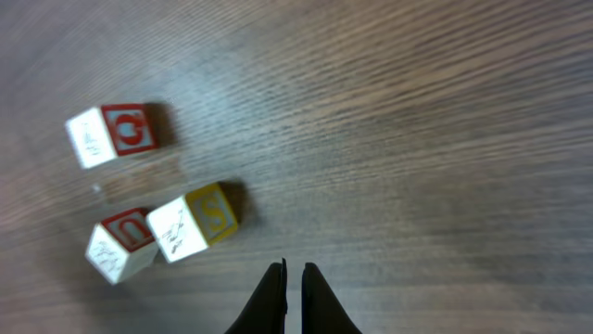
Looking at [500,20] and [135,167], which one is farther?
[135,167]

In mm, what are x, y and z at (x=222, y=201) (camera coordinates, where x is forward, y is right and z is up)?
(171, -40, -20)

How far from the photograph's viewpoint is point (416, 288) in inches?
5.64

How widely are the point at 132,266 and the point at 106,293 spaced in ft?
0.29

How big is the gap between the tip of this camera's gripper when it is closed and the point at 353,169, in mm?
65

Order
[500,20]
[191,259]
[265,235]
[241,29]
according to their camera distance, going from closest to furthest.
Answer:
[500,20] < [241,29] < [265,235] < [191,259]

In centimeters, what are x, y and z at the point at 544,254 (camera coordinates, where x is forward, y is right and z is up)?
(12.0, 10.1, -3.6)

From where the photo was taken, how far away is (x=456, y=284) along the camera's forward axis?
136mm

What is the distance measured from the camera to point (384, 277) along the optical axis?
14.9 centimetres

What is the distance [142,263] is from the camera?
0.20m

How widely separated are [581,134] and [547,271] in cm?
5.6

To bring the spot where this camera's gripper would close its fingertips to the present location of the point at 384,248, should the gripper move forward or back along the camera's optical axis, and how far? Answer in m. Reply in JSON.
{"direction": "forward", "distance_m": 0.050}

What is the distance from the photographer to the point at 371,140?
136 mm

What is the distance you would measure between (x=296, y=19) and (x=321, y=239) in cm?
10.9

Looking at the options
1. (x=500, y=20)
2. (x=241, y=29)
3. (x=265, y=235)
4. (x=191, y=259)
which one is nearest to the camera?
(x=500, y=20)

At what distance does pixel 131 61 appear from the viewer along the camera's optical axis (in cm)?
18.1

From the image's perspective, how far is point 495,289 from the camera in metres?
0.13

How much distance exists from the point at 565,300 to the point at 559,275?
0.036ft

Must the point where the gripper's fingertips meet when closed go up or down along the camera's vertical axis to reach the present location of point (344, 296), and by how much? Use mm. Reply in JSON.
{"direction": "down", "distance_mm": 34}

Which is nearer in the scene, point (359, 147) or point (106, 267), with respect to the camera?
point (359, 147)

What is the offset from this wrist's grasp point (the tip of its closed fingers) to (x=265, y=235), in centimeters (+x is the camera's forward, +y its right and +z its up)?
(7.6, -1.6, -0.4)

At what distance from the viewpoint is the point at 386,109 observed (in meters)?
0.13

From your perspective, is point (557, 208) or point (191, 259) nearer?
point (557, 208)

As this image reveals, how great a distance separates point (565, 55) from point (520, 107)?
0.02m

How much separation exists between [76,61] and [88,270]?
0.548 ft

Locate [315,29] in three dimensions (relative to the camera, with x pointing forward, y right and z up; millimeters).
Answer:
(135, 10, 62)

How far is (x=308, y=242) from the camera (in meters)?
0.16
